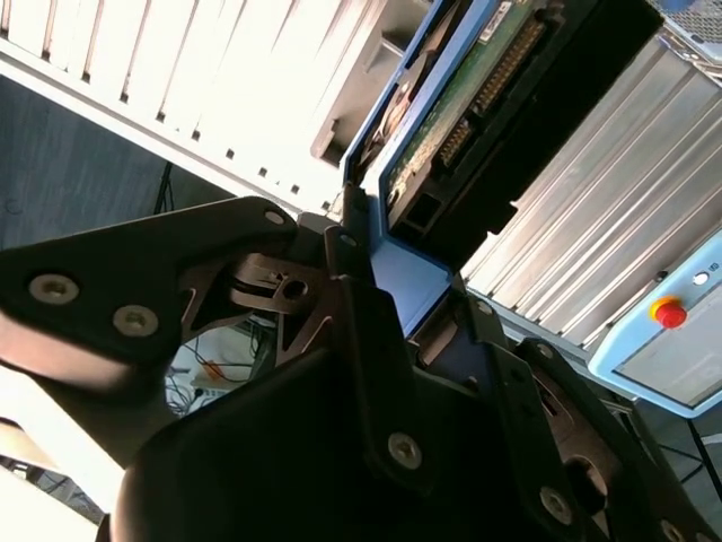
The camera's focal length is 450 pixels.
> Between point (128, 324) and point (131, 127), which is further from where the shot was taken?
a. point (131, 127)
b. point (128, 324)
a
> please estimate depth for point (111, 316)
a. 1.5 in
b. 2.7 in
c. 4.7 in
b
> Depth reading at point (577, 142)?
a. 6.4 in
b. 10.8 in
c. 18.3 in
c
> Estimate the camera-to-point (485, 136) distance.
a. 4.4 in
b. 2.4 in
a
